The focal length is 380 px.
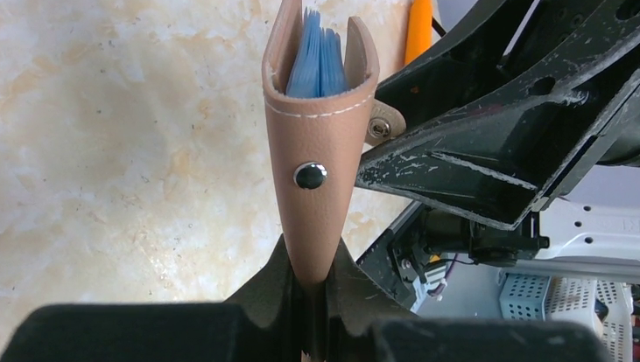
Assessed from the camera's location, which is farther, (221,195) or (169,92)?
(221,195)

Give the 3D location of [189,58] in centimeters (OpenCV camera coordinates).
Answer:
(-9.7, -9.1, 28.1)

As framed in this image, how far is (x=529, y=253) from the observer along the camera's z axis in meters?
0.427

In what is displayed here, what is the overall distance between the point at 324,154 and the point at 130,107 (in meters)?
0.216

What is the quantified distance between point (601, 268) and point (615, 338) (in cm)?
35.8

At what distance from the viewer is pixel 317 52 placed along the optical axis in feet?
0.297

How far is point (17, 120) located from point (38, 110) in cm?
1.2

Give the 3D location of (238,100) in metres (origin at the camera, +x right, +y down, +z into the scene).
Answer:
(-0.067, -0.067, 0.313)

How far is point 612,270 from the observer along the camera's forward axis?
2.012 ft

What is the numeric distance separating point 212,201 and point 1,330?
143 millimetres

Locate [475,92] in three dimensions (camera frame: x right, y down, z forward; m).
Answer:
(0.079, -0.045, 0.193)

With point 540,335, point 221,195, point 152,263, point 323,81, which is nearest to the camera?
point 540,335

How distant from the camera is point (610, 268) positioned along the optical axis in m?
0.617

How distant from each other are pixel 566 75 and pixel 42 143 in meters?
0.252

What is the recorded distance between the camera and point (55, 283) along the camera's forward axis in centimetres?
20.6

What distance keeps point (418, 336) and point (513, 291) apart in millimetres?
867

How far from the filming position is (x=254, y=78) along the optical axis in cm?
32.8

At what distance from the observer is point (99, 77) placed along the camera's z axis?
9.13 inches

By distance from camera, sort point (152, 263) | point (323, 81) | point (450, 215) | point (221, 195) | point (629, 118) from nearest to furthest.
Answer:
point (323, 81) → point (629, 118) → point (152, 263) → point (221, 195) → point (450, 215)

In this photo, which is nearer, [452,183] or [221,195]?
[452,183]

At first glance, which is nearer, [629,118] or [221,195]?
[629,118]

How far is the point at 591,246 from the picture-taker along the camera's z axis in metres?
0.406

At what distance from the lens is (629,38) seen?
12.4 cm
